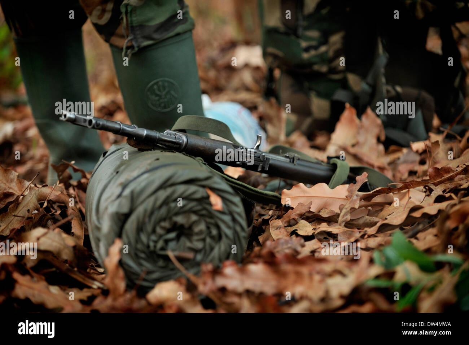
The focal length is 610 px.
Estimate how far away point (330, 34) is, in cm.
156.9
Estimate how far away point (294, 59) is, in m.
1.620
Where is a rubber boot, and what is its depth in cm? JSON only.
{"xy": [54, 87], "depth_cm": 128.5}
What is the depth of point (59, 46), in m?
1.265
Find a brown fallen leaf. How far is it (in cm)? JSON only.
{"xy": [43, 293], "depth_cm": 87.3}
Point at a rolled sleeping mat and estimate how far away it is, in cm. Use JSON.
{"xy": [162, 214], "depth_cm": 84.2}
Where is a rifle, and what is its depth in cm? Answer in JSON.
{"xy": [219, 151], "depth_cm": 103.7}
